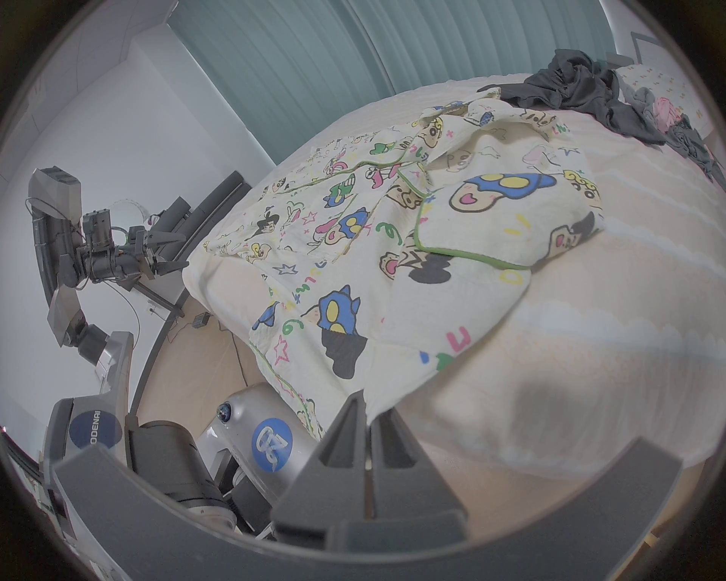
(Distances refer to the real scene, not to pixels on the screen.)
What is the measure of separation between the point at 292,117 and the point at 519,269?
7.583ft

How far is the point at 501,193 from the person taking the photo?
0.392 feet

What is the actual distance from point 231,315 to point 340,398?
19.8cm

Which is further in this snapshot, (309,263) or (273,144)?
(273,144)

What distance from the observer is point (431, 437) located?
8.6cm

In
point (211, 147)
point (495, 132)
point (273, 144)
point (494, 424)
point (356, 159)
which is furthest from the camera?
point (273, 144)

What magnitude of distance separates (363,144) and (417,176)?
26.3 cm

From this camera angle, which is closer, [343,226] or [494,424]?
[494,424]

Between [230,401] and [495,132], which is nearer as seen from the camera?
[495,132]

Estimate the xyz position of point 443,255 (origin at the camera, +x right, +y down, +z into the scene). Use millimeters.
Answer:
(54, -23, 125)

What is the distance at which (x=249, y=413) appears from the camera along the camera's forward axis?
0.321 metres

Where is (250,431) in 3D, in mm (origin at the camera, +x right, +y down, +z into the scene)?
(-215, 269, 292)

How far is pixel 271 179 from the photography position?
627 mm

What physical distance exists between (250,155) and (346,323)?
2.633 metres

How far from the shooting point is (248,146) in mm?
1727

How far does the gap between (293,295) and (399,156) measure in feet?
0.666

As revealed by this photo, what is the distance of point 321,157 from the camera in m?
0.390

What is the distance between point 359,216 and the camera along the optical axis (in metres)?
0.184

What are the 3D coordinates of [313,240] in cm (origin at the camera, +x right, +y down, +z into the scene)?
(-5.7, -5.9, 22.1)

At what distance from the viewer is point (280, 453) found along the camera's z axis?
0.247 m

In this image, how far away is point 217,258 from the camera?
1.145ft

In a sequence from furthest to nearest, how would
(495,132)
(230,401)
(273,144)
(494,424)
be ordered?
(273,144) → (230,401) → (495,132) → (494,424)

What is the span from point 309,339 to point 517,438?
0.491ft
